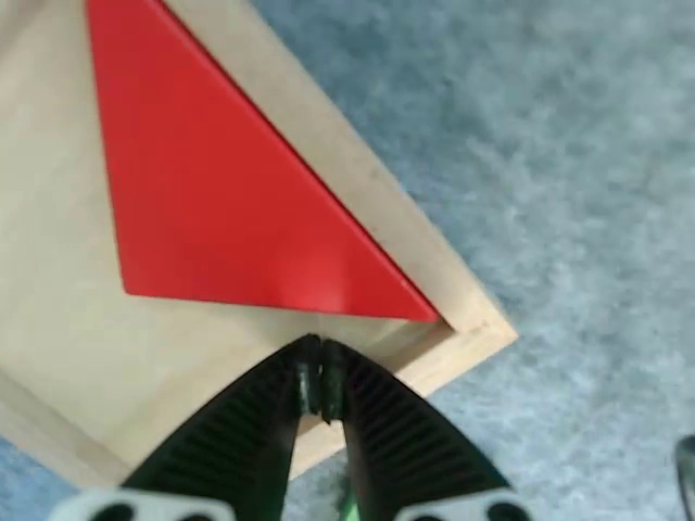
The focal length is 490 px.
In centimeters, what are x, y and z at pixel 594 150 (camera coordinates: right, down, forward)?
(5.0, -2.4, 10.5)

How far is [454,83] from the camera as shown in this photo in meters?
0.101

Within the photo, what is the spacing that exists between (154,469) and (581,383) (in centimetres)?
10.6

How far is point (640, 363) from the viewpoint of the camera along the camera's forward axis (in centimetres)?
12.8

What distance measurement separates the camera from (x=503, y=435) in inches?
5.53

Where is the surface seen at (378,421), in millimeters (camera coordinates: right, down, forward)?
(4, 32, 97)

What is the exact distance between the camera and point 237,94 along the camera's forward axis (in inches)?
3.98

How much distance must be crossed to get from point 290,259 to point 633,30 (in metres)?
0.086

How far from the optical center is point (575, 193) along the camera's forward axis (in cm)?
11.0

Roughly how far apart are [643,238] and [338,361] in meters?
0.076

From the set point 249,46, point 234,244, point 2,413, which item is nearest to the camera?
point 249,46

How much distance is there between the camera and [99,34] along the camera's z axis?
9.7 centimetres

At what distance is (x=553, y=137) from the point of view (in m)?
0.105

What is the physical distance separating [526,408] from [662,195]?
6.5cm

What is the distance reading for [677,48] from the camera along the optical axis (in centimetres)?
9.6

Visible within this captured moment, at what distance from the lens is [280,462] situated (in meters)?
0.096

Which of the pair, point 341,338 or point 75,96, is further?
point 341,338

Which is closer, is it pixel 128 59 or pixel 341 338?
pixel 128 59

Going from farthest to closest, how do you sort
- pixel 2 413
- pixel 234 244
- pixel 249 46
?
pixel 2 413, pixel 234 244, pixel 249 46

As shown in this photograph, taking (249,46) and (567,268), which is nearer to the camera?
(249,46)

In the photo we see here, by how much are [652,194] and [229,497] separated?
4.12 inches

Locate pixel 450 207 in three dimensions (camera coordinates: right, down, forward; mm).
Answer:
(21, -12, 112)

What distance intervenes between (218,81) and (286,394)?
6.6 cm
